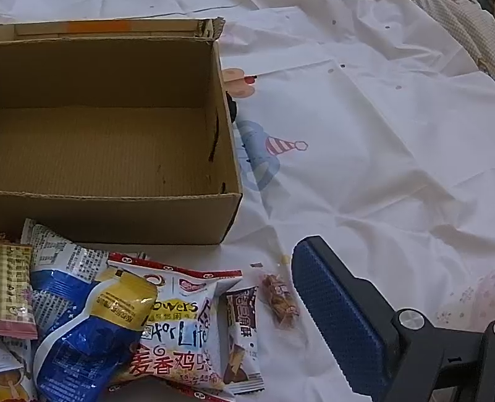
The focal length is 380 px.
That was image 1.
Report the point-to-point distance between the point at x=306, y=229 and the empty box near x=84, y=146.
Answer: 250 millimeters
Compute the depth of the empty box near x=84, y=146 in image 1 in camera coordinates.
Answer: 382 millimeters
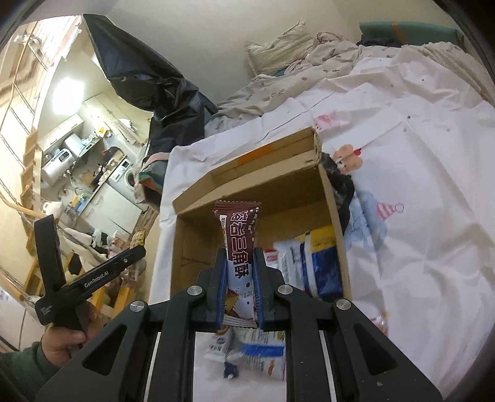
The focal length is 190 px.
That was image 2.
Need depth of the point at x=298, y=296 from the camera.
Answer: 71 millimeters
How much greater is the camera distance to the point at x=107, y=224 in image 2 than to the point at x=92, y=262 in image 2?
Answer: 1014 millimeters
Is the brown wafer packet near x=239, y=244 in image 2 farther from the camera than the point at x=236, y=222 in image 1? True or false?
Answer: false
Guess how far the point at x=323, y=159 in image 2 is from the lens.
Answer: 361 millimeters
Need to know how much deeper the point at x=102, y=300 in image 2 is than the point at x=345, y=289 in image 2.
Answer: 1025 millimeters
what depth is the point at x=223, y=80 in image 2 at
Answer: 1371 millimeters
